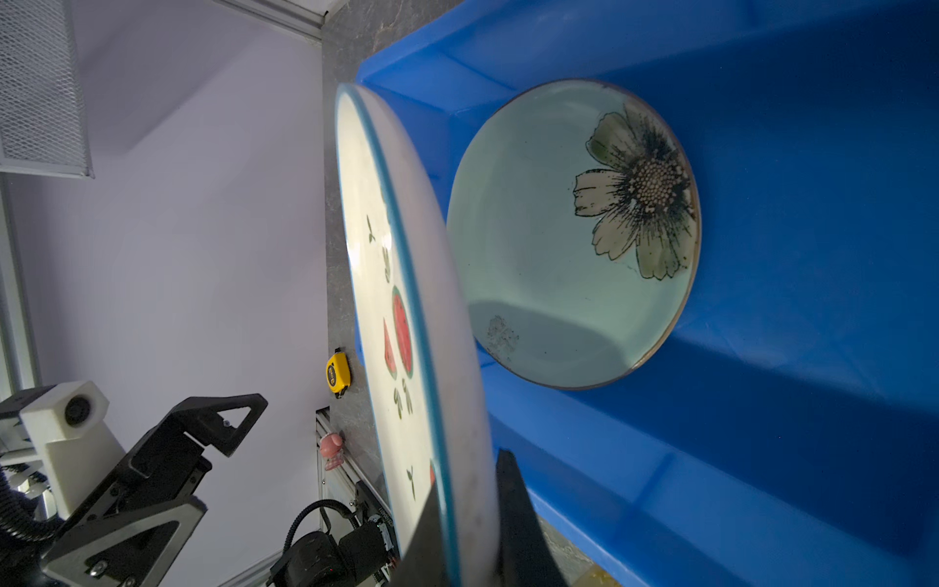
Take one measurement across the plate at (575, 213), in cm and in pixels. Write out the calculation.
Real size ≈ 18.4 cm
Edges: (540, 86), (615, 379)
Size in pixels = √((615 - 540)² + (379 - 86)²) = 302 px
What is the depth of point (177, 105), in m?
0.511
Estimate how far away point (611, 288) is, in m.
0.211
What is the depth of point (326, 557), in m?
0.438
